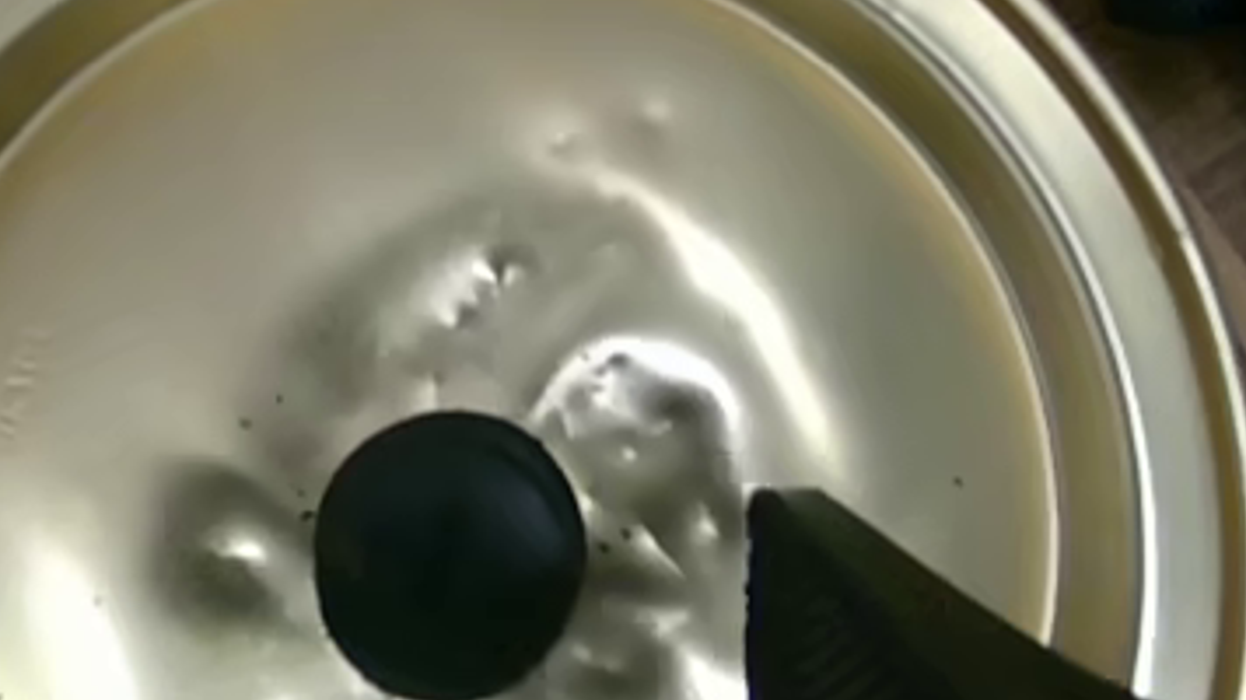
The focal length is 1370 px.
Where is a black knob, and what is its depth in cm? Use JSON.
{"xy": [449, 558], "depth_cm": 12.1}
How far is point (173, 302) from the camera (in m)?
0.150
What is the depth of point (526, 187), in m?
0.150
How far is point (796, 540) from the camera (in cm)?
10.8
